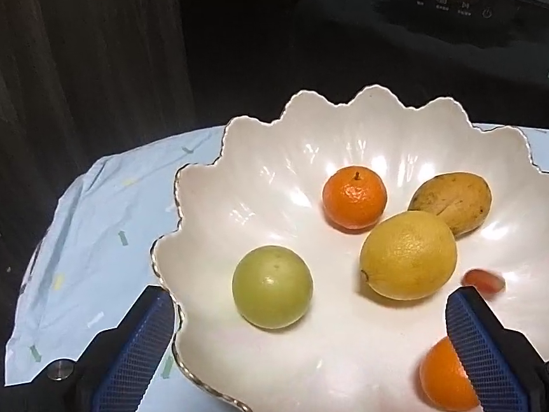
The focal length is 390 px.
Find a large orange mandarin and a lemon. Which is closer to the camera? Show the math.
Large orange mandarin: at (354, 196), depth ≈ 27.0 cm
Lemon: at (408, 256), depth ≈ 21.6 cm
Depths: 21.6 < 27.0
Closer to the camera: lemon
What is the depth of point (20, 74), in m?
0.36
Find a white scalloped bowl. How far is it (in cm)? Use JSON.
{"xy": [330, 394], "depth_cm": 19.5}
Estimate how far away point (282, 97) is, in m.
0.60
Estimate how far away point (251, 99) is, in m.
0.62
